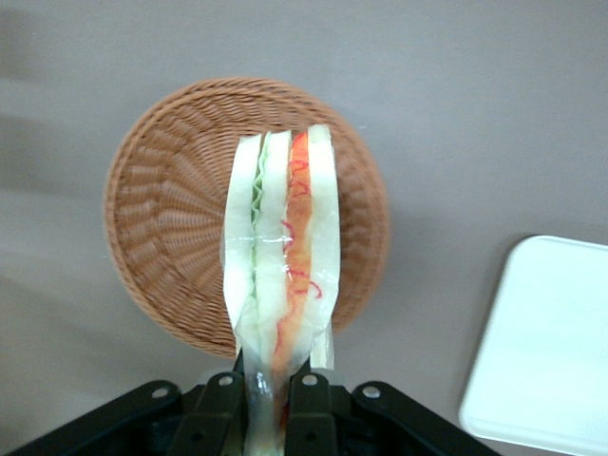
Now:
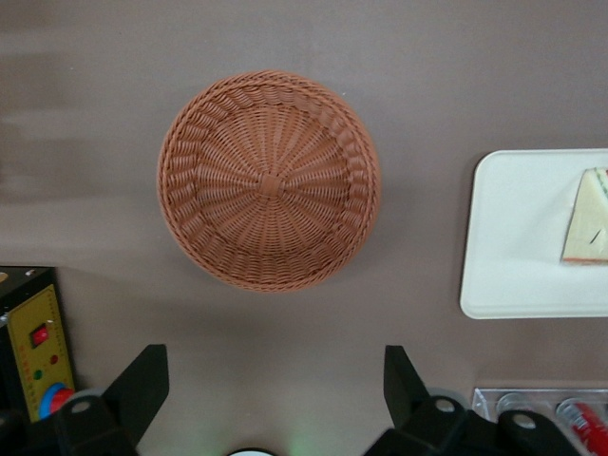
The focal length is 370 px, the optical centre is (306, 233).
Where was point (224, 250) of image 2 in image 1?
[177, 290]
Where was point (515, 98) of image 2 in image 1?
[578, 173]
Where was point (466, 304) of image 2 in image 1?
[468, 415]
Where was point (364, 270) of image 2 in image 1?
[347, 347]
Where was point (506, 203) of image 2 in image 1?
[542, 302]
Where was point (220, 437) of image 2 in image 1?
out of view
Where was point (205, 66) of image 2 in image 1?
[197, 61]
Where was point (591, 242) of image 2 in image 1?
out of view
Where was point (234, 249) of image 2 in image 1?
[190, 290]
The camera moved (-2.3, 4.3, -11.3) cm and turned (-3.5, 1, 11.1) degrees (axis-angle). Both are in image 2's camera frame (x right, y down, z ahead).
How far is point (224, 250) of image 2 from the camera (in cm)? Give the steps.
In image 1: (177, 290)
Lens distortion: small
With the camera's turn undone = (177, 290) rotated by (3.5, -1, -11.1) degrees = (182, 292)
Parallax in x = 182 - 224 = -42 px
Pixels from centre = 182 - 306 = -124 px
Depth = (focal length × move right - pixels from centre × move ahead) / parallax = (370 × (-2.3) - (-124) × (-11.3)) / (-42) = (-851 - 1401.2) / (-42) = -2252.2 / (-42) = 53.6 cm
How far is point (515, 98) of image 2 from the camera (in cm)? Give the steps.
In image 1: (578, 173)
Lens distortion: small
With the camera's turn undone = (578, 173) rotated by (3.5, -1, -11.1) degrees = (554, 99)
Parallax in x = 554 - 515 = 39 px
Pixels from centre = 554 - 306 = 248 px
Depth = (focal length × move right - pixels from centre × move ahead) / parallax = (370 × (-2.3) - 248 × (-11.3)) / 39 = (-851 - (-2802.4)) / 39 = 1951.4 / 39 = 50.0 cm
